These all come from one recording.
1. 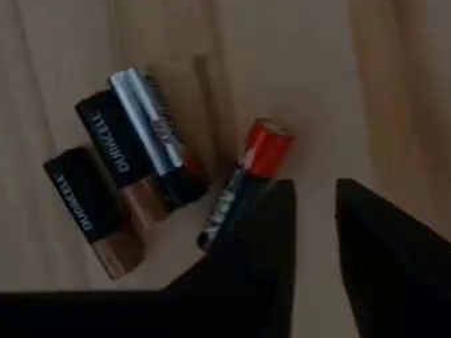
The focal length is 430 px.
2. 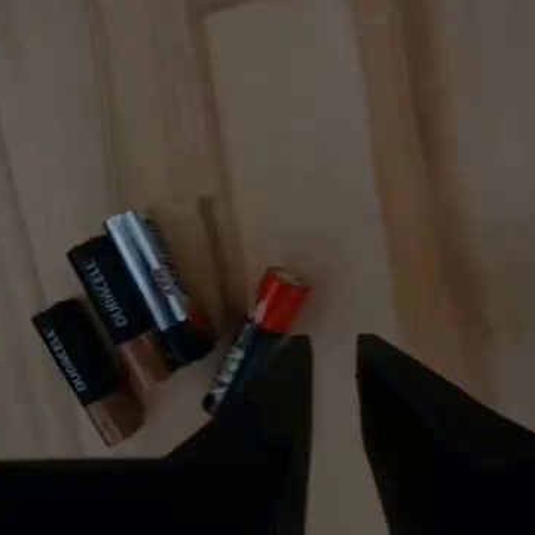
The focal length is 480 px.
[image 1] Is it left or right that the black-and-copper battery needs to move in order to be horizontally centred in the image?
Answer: Right.
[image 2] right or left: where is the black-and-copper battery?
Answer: Left.
